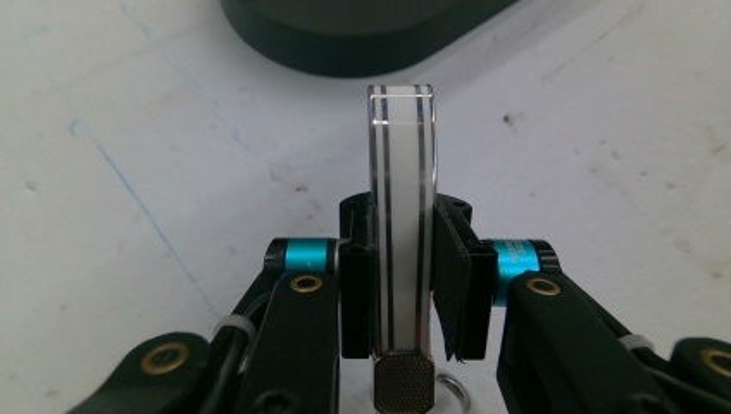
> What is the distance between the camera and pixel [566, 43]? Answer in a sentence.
It's roughly 221 mm from the lens.
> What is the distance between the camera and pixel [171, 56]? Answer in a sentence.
It's roughly 201 mm from the lens.
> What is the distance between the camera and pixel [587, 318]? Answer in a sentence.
It's roughly 61 mm from the lens.
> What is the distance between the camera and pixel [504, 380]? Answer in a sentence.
It's roughly 76 mm from the lens.
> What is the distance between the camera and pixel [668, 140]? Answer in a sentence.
It's roughly 199 mm from the lens.
